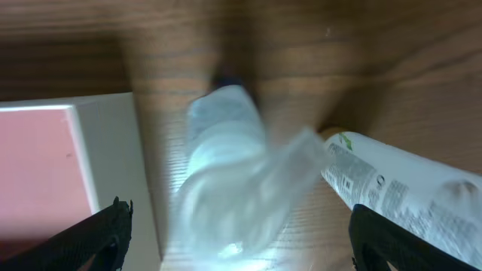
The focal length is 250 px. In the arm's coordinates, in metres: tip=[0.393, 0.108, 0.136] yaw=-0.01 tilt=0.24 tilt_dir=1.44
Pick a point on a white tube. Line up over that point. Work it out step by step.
White tube: at (395, 181)
Spot straight below the gripper: (235, 142)
Offset right in the image ≈ 0.087 m
Offset up in the image ≈ 0.003 m
Image right, in the arm's axes = (cos(yaw), sin(yaw)) = (cos(-0.01), sin(-0.01)) = (1.000, -0.010)
Image up, in the arm's axes = (-sin(yaw), cos(yaw)) = (0.010, 1.000)
Move = offset right · image right + offset up · image up = 0.087 · (1.000, -0.010) + 0.003 · (0.010, 1.000) = (0.087, 0.002) m
Target = tip + move = (0.393, 0.108) + (0.087, 0.002) = (0.480, 0.110) m
Length of the move = √(0.087² + 0.002²) = 0.087 m
Lined up to begin with (within 0.02 m)? 0.087 ≥ 0.02, so no
